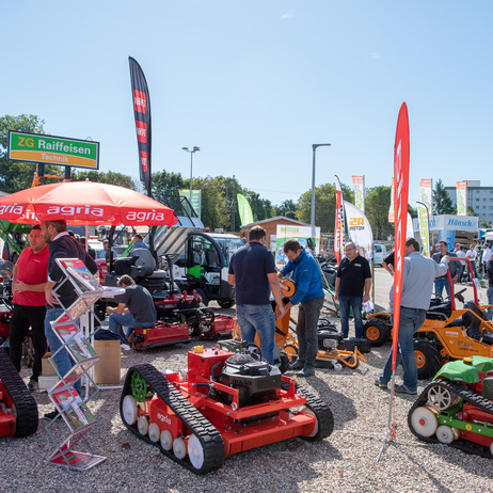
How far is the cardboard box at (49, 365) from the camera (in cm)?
546.9
